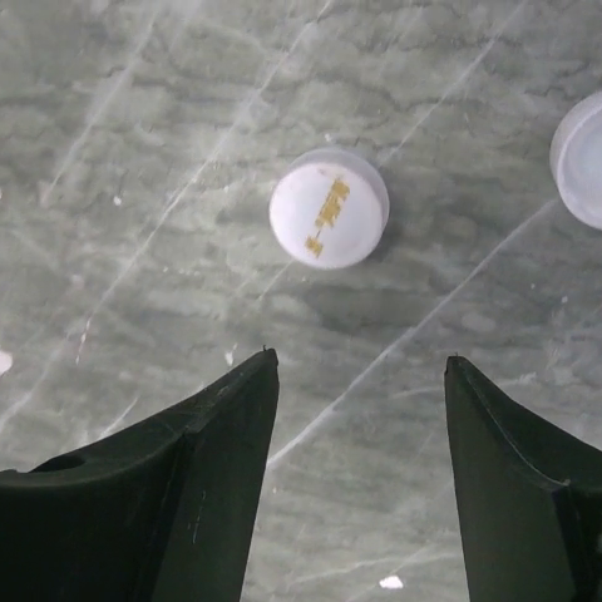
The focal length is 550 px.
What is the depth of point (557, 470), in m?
0.072
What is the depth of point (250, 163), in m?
0.144
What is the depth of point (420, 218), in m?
0.148
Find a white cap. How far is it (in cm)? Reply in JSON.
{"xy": [331, 195], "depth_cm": 13.5}
